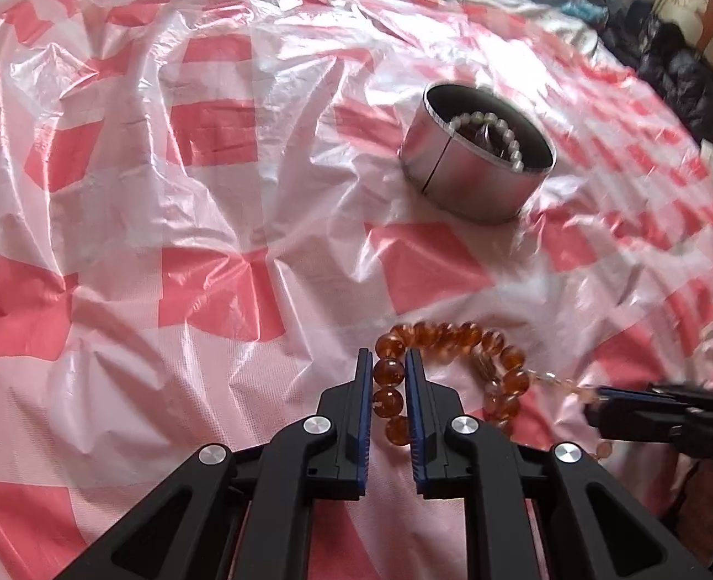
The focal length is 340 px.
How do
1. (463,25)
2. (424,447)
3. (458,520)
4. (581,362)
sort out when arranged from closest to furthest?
(424,447) → (458,520) → (581,362) → (463,25)

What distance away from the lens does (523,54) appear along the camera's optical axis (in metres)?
0.429

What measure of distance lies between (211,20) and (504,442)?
1.248ft

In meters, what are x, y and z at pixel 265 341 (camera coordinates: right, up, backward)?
(-0.036, -0.020, -0.132)

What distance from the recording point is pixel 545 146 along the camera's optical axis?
198mm

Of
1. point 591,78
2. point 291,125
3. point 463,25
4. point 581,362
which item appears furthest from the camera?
point 591,78

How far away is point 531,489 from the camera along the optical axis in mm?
62

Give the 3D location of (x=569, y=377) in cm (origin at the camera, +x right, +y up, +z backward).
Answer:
(11.6, -5.0, -15.6)

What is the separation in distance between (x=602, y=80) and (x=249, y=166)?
87.6 cm

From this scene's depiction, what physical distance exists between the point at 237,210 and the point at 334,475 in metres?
0.144

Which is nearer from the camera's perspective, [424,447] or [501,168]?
[424,447]

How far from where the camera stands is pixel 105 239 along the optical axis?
135 mm

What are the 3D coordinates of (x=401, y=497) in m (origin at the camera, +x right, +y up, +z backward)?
(0.014, -0.070, -0.098)

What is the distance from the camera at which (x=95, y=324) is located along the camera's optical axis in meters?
0.112

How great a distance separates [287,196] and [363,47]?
222mm

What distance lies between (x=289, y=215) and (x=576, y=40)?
3.352ft

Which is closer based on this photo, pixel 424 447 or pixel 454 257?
pixel 424 447

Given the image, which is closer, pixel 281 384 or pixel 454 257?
pixel 281 384

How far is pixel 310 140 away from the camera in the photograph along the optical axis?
19.1 centimetres

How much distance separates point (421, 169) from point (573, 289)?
4.93 inches

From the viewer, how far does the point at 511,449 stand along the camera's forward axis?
67 millimetres

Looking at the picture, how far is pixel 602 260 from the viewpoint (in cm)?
20.3

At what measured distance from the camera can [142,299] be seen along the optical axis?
124 millimetres
